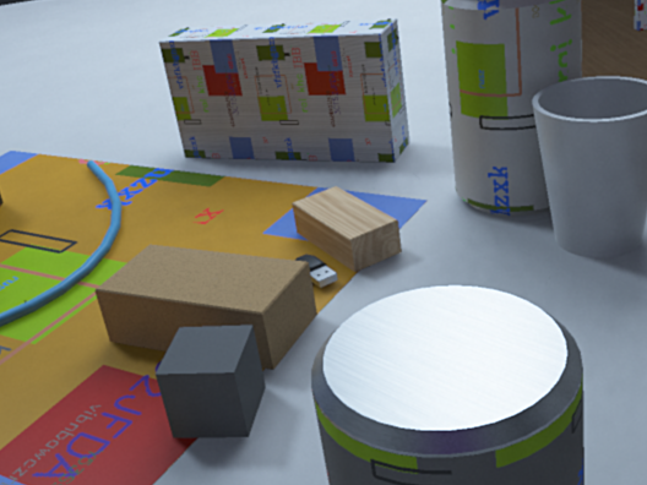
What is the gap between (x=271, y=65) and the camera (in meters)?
0.63

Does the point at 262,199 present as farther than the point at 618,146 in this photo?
Yes

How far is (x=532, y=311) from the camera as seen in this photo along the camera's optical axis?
0.25 meters

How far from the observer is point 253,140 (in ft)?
2.20

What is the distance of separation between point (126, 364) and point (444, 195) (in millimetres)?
237

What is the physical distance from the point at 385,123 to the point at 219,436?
30.0cm

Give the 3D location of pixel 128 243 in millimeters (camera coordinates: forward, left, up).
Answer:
(580, 129, 0)

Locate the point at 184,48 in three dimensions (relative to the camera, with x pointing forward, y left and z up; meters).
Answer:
(0.653, 0.104, 0.145)

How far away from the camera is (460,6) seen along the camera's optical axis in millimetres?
488

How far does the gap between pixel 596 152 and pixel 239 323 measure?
0.20m

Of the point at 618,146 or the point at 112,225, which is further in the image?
the point at 112,225

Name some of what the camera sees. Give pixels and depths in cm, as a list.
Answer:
- plug [319, 271]: 49.7 cm
- cup [599, 159]: 44.6 cm
- box [207, 298]: 43.5 cm

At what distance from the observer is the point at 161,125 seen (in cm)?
78.2

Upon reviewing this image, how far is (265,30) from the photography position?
64.3 cm

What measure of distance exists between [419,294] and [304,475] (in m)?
0.13

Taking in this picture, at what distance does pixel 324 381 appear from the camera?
0.24 meters

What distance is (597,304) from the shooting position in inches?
17.44
